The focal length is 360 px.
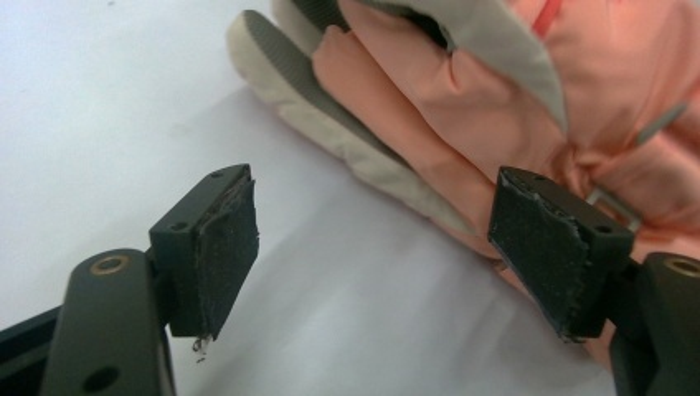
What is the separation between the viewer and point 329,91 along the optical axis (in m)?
0.15

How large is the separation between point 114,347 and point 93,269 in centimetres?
2.2

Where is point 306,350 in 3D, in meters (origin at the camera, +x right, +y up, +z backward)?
(-0.016, -0.055, -0.130)

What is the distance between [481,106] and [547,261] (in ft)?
0.17

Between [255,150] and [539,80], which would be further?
[255,150]

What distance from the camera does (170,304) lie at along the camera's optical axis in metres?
0.07

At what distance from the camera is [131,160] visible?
146mm

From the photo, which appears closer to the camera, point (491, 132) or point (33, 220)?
point (491, 132)

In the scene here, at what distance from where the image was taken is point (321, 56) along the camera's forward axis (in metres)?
0.15

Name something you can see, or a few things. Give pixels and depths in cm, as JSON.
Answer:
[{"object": "pink glove", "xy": [510, 106], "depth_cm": 10.9}]

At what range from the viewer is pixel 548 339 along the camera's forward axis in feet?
0.49

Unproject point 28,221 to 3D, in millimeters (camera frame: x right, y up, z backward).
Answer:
(-117, -9, -130)

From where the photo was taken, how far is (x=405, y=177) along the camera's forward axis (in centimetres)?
15.0

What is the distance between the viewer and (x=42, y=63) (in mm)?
156

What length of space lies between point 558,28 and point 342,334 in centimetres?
11.8

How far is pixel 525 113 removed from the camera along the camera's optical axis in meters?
0.11

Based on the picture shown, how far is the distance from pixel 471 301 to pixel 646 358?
0.09 m

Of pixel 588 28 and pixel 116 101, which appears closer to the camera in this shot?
pixel 588 28
